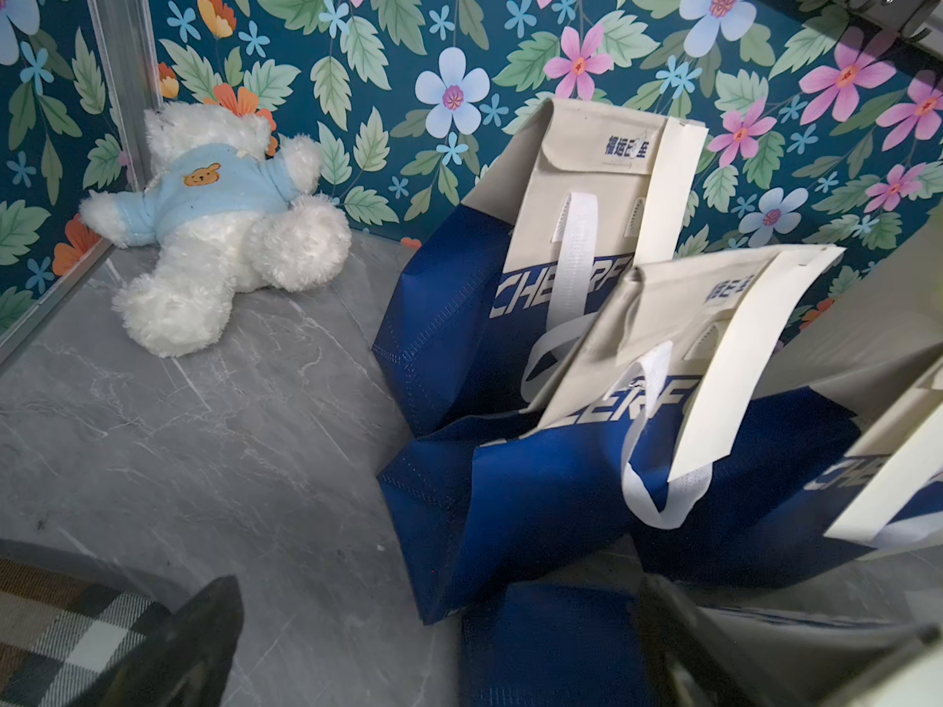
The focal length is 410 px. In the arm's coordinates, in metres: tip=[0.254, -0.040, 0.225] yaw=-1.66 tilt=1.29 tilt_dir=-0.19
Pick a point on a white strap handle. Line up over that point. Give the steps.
White strap handle: at (904, 532)
Going straight down, the gripper lands: below the image
Gap right in the image ≈ 0.284 m
Gap up in the image ≈ 0.071 m
Image right, in the arm's axes = (cos(yaw), sin(yaw)) = (cos(-1.66), sin(-1.66)) = (-0.089, -0.996)
Image up, in the arm's axes = (-sin(yaw), cos(yaw)) = (0.996, -0.089)
Move = gap right × image right + gap up × image up = 0.284 × (-0.089, -0.996) + 0.071 × (0.996, -0.089) = (0.045, -0.289) m
Goal = tip + move = (0.254, -0.040) + (0.045, -0.289) = (0.299, -0.329) m
Length of the move = √(0.045² + (-0.289)²) = 0.292 m
Already lined up (within 0.02 m)? 0.292 ≥ 0.02, so no
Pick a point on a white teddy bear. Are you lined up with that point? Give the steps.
White teddy bear: at (236, 218)
Going straight down, the gripper lands: below the image
Gap right in the image ≈ -0.162 m
Gap up in the image ≈ 0.326 m
Image right, in the arm's axes = (cos(yaw), sin(yaw)) = (cos(-1.66), sin(-1.66)) = (-0.089, -0.996)
Image up, in the arm's axes = (-sin(yaw), cos(yaw)) = (0.996, -0.089)
Move = gap right × image right + gap up × image up = -0.162 × (-0.089, -0.996) + 0.326 × (0.996, -0.089) = (0.339, 0.132) m
Goal = tip + move = (0.254, -0.040) + (0.339, 0.132) = (0.593, 0.092) m
Length of the move = √(0.339² + 0.132²) = 0.364 m
Lined up (within 0.02 m)? 0.364 ≥ 0.02, so no
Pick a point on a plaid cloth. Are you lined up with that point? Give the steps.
Plaid cloth: at (0, 636)
Going straight down, the gripper lands: below the image
Gap right in the image ≈ -0.167 m
Gap up in the image ≈ 0.023 m
Image right, in the arm's axes = (cos(yaw), sin(yaw)) = (cos(-1.66), sin(-1.66)) = (-0.089, -0.996)
Image up, in the arm's axes = (-sin(yaw), cos(yaw)) = (0.996, -0.089)
Move = gap right × image right + gap up × image up = -0.167 × (-0.089, -0.996) + 0.023 × (0.996, -0.089) = (0.038, 0.164) m
Goal = tip + move = (0.254, -0.040) + (0.038, 0.164) = (0.292, 0.124) m
Length of the move = √(0.038² + 0.164²) = 0.168 m
Lined up (within 0.02 m)? 0.168 ≥ 0.02, so no
